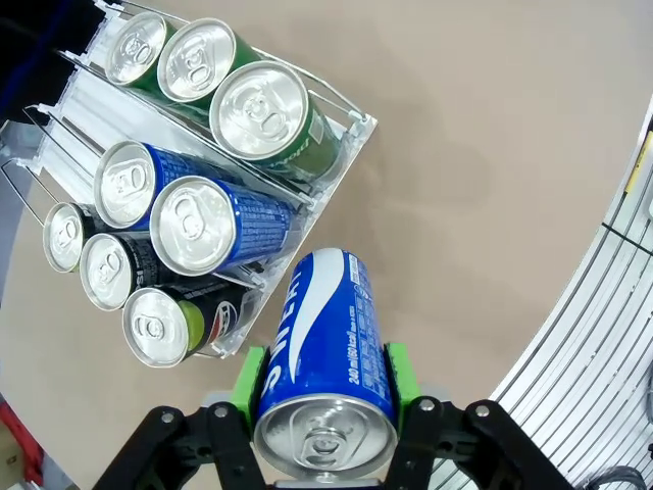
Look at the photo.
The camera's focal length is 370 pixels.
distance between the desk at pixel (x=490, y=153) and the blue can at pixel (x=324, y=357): 0.247 metres.
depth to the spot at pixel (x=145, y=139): 0.336 metres.
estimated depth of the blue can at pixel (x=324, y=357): 0.119 metres.
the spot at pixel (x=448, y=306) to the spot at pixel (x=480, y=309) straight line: 0.029 metres.
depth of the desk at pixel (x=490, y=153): 0.286 metres.
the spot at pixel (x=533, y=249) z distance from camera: 0.284 metres.
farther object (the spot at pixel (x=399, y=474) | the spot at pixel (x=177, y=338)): The spot at pixel (x=177, y=338).
